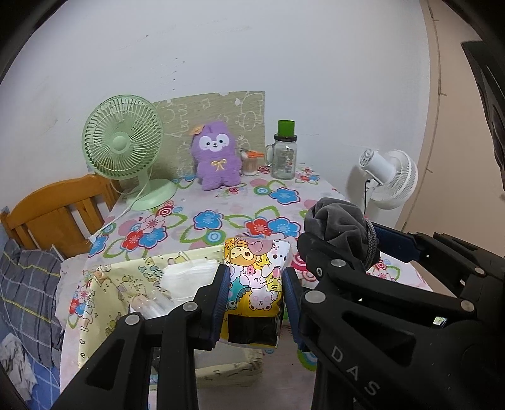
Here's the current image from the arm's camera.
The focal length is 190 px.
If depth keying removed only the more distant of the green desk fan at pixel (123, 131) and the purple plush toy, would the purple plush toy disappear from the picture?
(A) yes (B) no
(A)
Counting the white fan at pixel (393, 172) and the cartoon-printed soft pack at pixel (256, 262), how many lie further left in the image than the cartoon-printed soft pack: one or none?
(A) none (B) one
(A)
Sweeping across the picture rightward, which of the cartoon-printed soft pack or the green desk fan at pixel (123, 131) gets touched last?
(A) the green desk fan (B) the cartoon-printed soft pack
(B)
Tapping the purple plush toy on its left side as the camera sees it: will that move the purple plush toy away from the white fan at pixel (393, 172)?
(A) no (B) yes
(A)
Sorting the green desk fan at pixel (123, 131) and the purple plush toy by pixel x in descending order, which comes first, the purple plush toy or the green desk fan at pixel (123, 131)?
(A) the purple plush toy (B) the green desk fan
(A)
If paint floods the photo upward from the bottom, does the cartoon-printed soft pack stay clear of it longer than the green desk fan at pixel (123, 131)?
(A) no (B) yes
(A)
